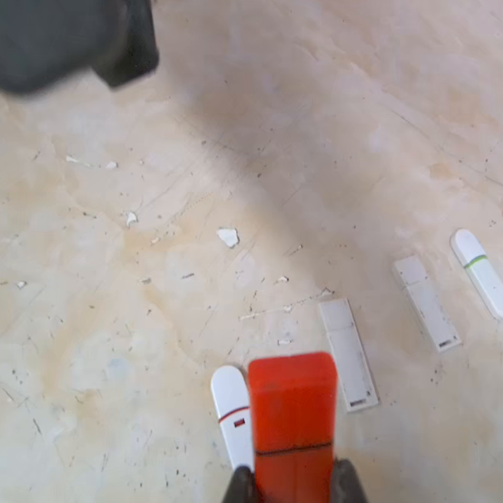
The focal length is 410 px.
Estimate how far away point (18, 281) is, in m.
0.21
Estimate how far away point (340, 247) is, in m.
0.26
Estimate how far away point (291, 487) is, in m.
0.09
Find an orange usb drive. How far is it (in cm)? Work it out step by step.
Location: (291, 384)
Edge pixels: (254, 460), (332, 455)
Span in the image = √((332 − 254)² + (460 − 455)²) = 78 px
True span ≈ 1.7 cm
Distance from the camera = focal length × true span / span in the image = 410 × 1.7 / 78 = 8.9 cm
